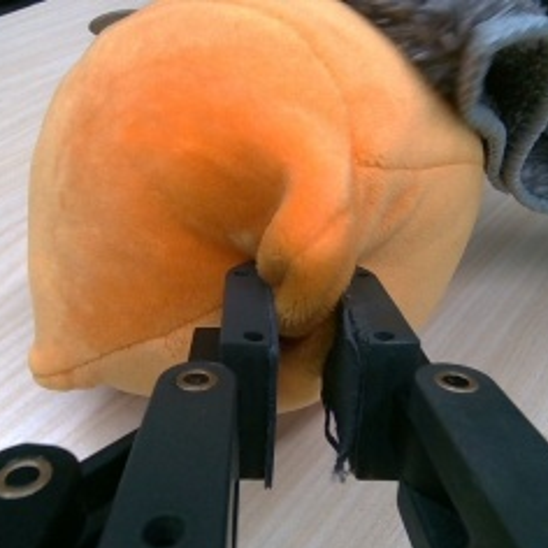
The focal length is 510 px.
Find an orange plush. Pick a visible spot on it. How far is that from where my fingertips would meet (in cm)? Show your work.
Where the fingertips would meet: at (296, 312), depth ≈ 11.4 cm
Orange plush: at (251, 140), depth ≈ 11.0 cm
Forward = object depth − fingertip depth = 11.0 − 11.4 = -0.4 cm
Right of the fingertips ≈ -1.0 cm
Down from the fingertips ≈ -3.8 cm
Straight-line distance = √(forward² + right² + down²) = √((-0.4)² + (-1.0)² + (-3.8)²) = 3.9 cm
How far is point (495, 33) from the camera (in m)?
0.114
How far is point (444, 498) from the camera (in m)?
0.068
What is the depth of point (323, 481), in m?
0.152
